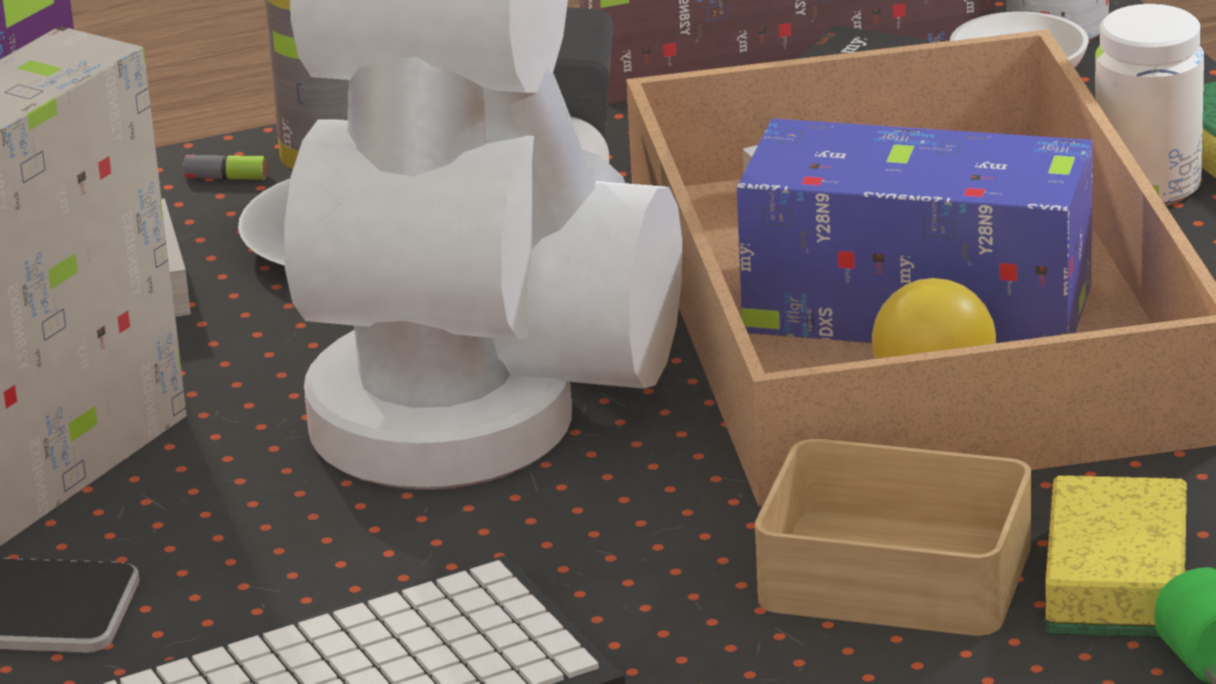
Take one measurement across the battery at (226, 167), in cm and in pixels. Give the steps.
Actual size ≈ 5.2 cm
Edge pixels: (183, 166), (266, 168)
Size in the image = √((266 − 183)² + (168 − 166)²) = 83 px
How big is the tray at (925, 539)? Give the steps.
Actual size ≈ 14.1 cm
Edge pixels: (755, 522), (1029, 550)
Size in the image = √((1029 − 755)² + (550 − 522)²) = 275 px
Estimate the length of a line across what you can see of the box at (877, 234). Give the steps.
Actual size ≈ 19.9 cm
Edge pixels: (738, 225), (1090, 248)
Size in the image = √((1090 − 738)² + (248 − 225)²) = 353 px
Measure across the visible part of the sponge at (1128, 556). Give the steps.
Actual size ≈ 6.7 cm
Edge pixels: (1048, 554), (1183, 558)
Size in the image = √((1183 − 1048)² + (558 − 554)²) = 135 px
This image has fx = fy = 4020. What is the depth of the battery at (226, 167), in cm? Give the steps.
Distance from the camera = focal length × actual size / size in the image = 4020 × 5.2 / 83 = 251.9 cm
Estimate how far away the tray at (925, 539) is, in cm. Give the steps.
Distance from the camera = focal length × actual size / size in the image = 4020 × 14.1 / 275 = 206.1 cm
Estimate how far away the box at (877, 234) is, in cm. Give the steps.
Distance from the camera = focal length × actual size / size in the image = 4020 × 19.9 / 353 = 226.6 cm
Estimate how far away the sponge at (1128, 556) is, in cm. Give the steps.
Distance from the camera = focal length × actual size / size in the image = 4020 × 6.7 / 135 = 199.5 cm
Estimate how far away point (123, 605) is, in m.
2.04
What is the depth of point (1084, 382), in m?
2.11
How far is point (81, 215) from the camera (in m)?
2.10
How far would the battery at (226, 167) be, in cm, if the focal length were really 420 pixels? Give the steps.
Distance from the camera = focal length × actual size / size in the image = 420 × 5.2 / 83 = 26.3 cm
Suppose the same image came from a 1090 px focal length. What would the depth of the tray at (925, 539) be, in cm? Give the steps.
Distance from the camera = focal length × actual size / size in the image = 1090 × 14.1 / 275 = 55.9 cm
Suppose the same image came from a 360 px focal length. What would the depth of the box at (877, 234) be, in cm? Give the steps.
Distance from the camera = focal length × actual size / size in the image = 360 × 19.9 / 353 = 20.3 cm
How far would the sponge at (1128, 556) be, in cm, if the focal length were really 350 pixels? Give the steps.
Distance from the camera = focal length × actual size / size in the image = 350 × 6.7 / 135 = 17.4 cm
